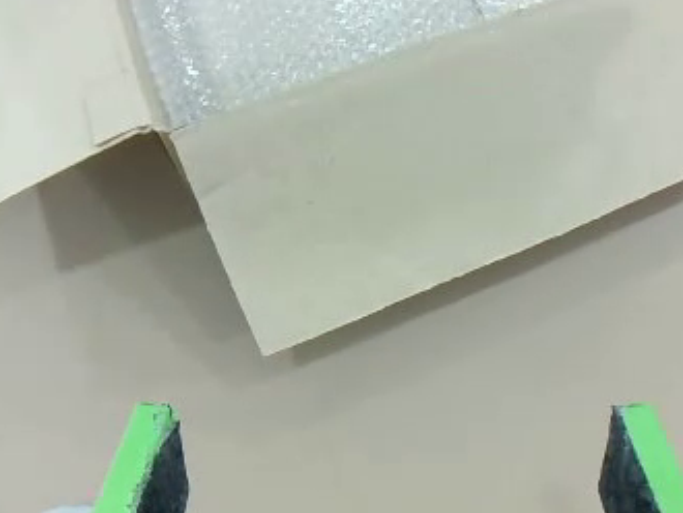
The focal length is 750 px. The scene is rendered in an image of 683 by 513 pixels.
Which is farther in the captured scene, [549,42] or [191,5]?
[191,5]

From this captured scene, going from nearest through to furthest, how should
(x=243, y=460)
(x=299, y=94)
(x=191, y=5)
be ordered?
(x=299, y=94) → (x=243, y=460) → (x=191, y=5)

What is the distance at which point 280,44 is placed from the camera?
475mm

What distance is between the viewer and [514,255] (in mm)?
450

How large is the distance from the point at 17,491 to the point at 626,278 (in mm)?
402

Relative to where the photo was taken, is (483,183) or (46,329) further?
(46,329)

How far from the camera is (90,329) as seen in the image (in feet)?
1.441

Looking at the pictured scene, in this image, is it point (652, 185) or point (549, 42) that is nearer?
point (549, 42)

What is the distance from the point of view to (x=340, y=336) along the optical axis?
438mm

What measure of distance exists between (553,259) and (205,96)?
0.241 m

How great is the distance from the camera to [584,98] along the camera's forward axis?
1.310ft

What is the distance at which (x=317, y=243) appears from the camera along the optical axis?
1.290ft

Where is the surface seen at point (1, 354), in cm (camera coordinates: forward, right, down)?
(43.5, -21.5, 6.2)

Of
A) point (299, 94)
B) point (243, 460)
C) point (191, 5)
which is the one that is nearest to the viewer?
point (299, 94)

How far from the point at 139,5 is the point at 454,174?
243mm

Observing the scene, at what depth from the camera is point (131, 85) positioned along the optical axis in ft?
1.186

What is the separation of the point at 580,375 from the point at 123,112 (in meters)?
0.300

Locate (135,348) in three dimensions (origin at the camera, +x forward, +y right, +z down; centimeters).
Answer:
(43.6, -12.4, 5.5)

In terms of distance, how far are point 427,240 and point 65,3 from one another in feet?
0.784

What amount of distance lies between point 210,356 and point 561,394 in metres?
0.211

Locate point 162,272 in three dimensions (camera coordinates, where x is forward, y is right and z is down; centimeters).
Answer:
(44.8, -10.9, 1.0)

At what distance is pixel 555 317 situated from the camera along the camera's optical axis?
1.443 ft

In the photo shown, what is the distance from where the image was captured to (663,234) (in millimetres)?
453
